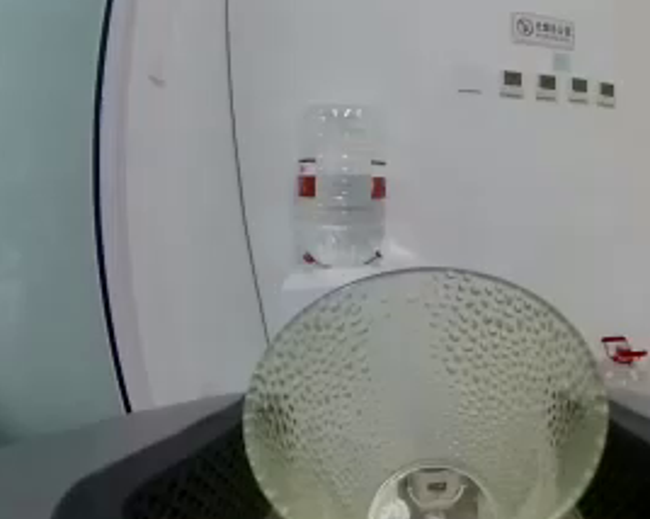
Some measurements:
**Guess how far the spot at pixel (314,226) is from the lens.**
approx. 99.8 centimetres

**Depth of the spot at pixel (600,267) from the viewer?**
approx. 116.5 centimetres

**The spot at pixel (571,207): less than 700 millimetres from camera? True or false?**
false

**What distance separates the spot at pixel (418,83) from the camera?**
approx. 108.7 centimetres

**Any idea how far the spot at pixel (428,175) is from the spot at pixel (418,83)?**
approx. 31.4 centimetres

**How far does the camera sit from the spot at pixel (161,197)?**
approx. 118.6 centimetres

